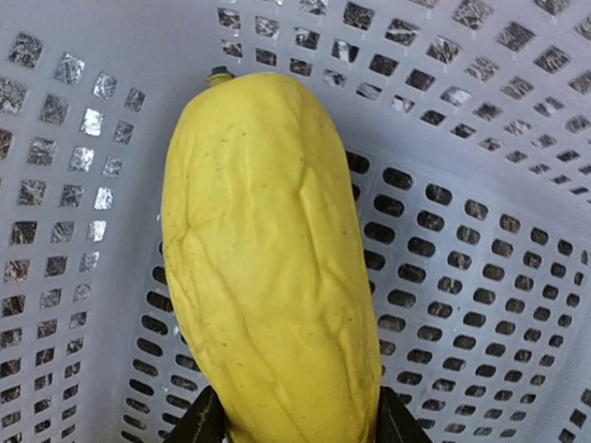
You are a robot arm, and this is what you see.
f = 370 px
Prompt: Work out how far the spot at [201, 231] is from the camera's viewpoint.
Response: 0.064 metres

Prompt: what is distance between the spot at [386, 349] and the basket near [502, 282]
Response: 0.051 metres

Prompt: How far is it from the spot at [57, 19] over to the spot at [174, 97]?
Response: 0.048 metres

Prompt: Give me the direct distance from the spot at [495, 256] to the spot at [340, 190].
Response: 0.084 metres

